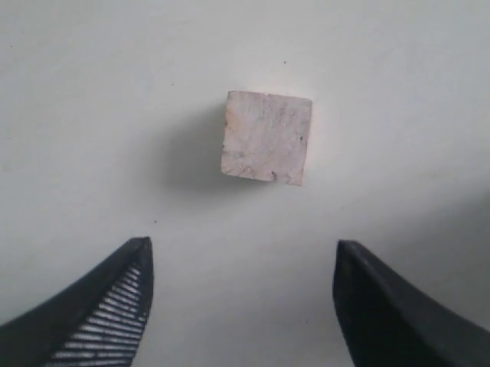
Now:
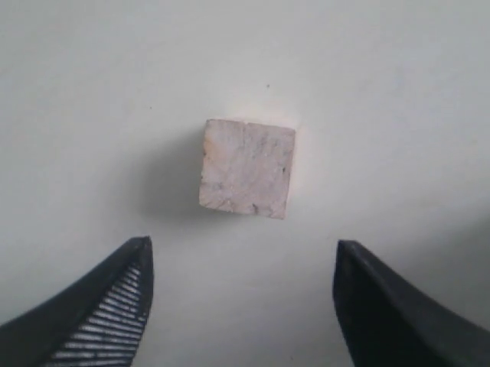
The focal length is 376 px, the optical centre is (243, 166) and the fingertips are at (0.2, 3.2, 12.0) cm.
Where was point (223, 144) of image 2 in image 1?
[243, 115]
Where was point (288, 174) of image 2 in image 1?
[305, 143]
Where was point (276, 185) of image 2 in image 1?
[294, 153]
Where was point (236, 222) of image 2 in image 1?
[256, 188]
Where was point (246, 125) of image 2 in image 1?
[266, 96]
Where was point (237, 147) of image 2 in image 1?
[257, 118]
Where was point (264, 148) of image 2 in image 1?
[283, 118]
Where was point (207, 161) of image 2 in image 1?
[229, 131]
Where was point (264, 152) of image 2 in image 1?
[283, 122]
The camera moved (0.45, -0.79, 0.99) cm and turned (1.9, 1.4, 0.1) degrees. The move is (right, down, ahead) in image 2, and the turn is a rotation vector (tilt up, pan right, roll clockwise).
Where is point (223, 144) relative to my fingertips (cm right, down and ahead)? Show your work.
Same point in image 1: (243, 115)
Lens distortion: small
Corrected for the turn = (243, 115) rotated by (-1.9, -1.4, -0.1) degrees = (234, 128)
Disparity in y = 128 - 144 = -16 px
Pixels from centre = 128 - 166 = -38 px
Depth = (focal length * move down - pixels from centre * move ahead) / disparity = (376 * (-0.79) - (-38) * 0.99) / (-16) = (-297.04 - (-37.62)) / (-16) = -259.42 / (-16) = 16.2 cm
Right of the camera = (x - centre x) * depth / focal length = (223 - 243) * 16.2 / 376 = -0.9 cm
Down from the camera = (y - centre y) * depth / focal length = (144 - 166) * 16.2 / 376 = -0.9 cm
Offset = (right, down, depth) - fingertips = (-0.9, -0.9, 16.2) - (0.2, 3.2, 12.0) = (-1.1, -4.1, 4.2) cm
Between the fingers? no
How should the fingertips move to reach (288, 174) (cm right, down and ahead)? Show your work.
Same point in image 1: (305, 143)
Lens distortion: small
Corrected for the turn = (305, 143) rotated by (-1.9, -1.4, -0.1) degrees = (295, 155)
Disparity in y = 155 - 174 = -19 px
Pixels from centre = 155 - 166 = -11 px
Depth = (focal length * move down - pixels from centre * move ahead) / disparity = (376 * (-0.79) - (-11) * 0.99) / (-19) = (-297.04 - (-10.89)) / (-19) = -286.15 / (-19) = 15.1 cm
Right of the camera = (x - centre x) * depth / focal length = (288 - 243) * 15.1 / 376 = 1.8 cm
Down from the camera = (y - centre y) * depth / focal length = (174 - 166) * 15.1 / 376 = 0.3 cm
Offset = (right, down, depth) - fingertips = (1.8, 0.3, 15.1) - (0.2, 3.2, 12.0) = (1.6, -2.9, 3.1) cm
Between the fingers? no
